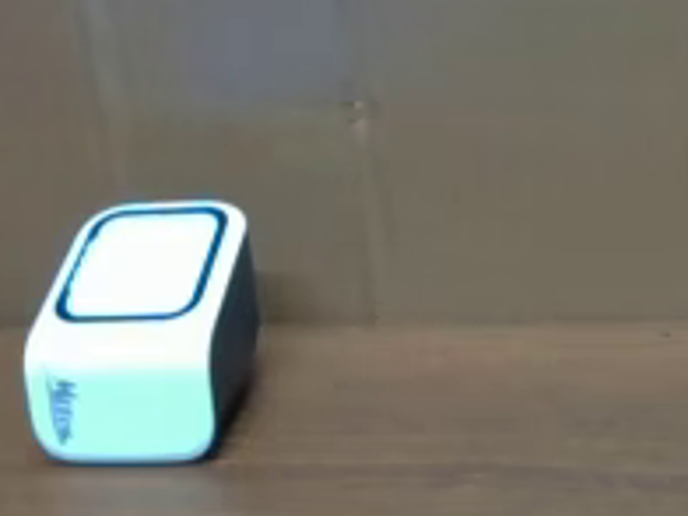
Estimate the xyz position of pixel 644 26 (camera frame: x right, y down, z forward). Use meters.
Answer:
(0.155, -0.118, 0.585)

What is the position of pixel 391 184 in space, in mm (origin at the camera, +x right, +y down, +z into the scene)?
(28, -41, 649)

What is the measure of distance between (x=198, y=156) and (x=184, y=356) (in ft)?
0.60

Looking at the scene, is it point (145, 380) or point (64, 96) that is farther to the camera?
point (64, 96)

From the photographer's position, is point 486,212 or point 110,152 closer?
point 486,212

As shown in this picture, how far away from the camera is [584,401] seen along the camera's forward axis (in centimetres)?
54.4

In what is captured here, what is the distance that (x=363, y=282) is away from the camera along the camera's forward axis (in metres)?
0.67

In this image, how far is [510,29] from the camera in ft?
1.98

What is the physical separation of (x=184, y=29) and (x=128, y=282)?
16.3cm

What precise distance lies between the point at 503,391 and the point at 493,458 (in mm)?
68

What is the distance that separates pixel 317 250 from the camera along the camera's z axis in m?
0.67

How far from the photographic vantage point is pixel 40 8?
0.67m

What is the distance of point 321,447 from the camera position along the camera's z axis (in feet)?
1.75

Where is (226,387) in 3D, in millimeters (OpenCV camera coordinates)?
(-56, 64, 555)

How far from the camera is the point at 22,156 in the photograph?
705mm

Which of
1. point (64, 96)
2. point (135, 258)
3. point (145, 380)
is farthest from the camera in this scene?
point (64, 96)

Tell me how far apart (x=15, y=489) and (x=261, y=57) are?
0.27 m

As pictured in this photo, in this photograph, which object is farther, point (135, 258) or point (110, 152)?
point (110, 152)

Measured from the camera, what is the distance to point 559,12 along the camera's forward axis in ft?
1.95

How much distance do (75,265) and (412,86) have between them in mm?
201

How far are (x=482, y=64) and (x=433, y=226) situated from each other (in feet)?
0.31

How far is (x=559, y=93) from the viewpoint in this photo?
60.7cm

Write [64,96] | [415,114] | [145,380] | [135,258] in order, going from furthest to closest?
1. [64,96]
2. [415,114]
3. [135,258]
4. [145,380]
